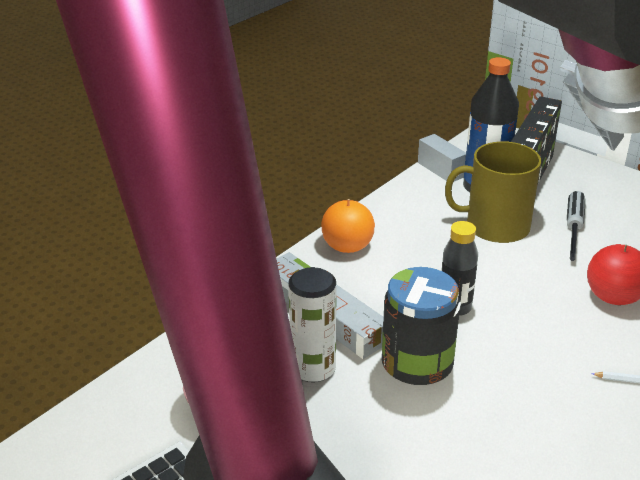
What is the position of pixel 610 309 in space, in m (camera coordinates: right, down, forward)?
(0.372, 0.089, 1.164)

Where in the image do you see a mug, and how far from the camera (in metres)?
(498, 192), 1.238 metres

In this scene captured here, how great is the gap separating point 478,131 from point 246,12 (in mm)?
2380

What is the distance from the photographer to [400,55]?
3.27m

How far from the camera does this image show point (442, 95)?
301.0 centimetres

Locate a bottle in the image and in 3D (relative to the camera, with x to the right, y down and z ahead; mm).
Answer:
(462, 262), at (173, 27, 1106)

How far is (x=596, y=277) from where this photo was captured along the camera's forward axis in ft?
3.75

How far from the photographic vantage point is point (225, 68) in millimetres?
480

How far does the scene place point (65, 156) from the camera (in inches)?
106.09

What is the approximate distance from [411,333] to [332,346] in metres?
0.10

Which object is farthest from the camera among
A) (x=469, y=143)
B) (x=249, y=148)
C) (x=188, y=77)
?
(x=469, y=143)

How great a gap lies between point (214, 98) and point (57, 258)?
1903 mm

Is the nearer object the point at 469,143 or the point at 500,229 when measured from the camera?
the point at 500,229

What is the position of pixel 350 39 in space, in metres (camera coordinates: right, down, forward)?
(0.114, -0.747, 3.391)

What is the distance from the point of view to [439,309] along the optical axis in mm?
988

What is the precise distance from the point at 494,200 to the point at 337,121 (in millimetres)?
1659

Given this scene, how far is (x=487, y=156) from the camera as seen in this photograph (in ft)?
4.26

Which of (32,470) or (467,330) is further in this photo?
(467,330)

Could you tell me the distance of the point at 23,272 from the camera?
7.330ft
